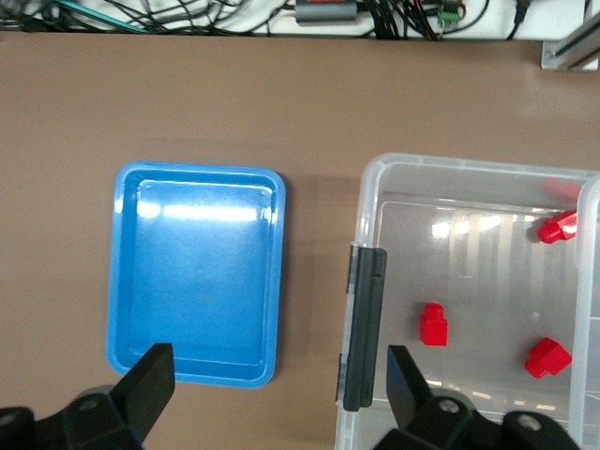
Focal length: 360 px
### Guess how far the blue tray at x=197, y=272 is from the lens. Report lengths in centimetres.
roughly 57.5 cm

### What's farther from the viewpoint: the spot at pixel x=138, y=404 or the box at x=375, y=187?
the box at x=375, y=187

### closer to camera: the spot at pixel x=526, y=167 or the spot at pixel x=159, y=284?
the spot at pixel x=526, y=167

### What is the depth value of the spot at pixel x=11, y=214? Report lengths in centimetres.
roughly 59.0 cm

### Report the point-to-point distance between the box at x=375, y=187 and the blue tray at x=197, y=272. Report lengths in centimetres.
roughly 32.8 cm

### depth from camera for the spot at pixel x=568, y=247
Report lengths in centimetres.
roughly 54.1 cm

### How far is the spot at pixel x=503, y=430 from where the picture was taken? Report lengths in centimetres.
roughly 9.7 cm

